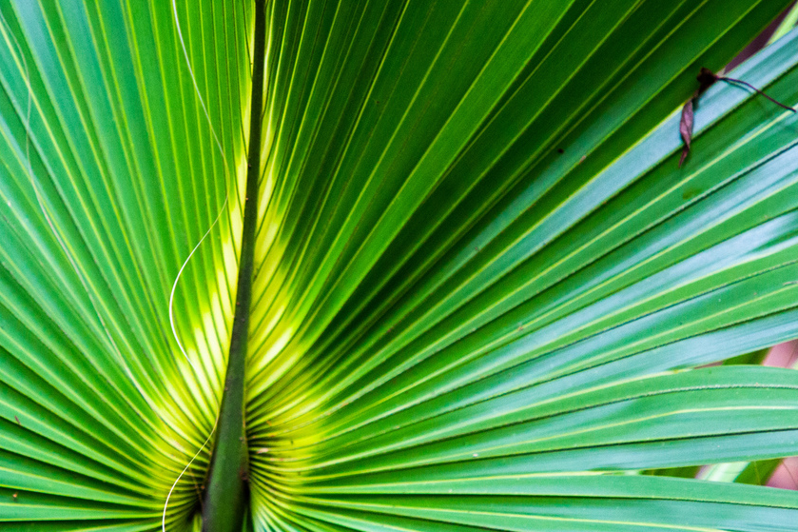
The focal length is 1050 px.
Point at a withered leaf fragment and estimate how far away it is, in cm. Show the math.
Position in the image: (696, 97)
Edges: (679, 125), (749, 83)
Size in pixels = sqrt((749 - 679)^2 + (125 - 83)^2) = 82 px
Actual size: about 3.4 cm
Depth = focal length * actual size / size in pixels = 1050 * 3.4 / 82 = 43.5 cm
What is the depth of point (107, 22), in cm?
46.1
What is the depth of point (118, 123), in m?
0.473
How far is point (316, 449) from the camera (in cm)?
50.3
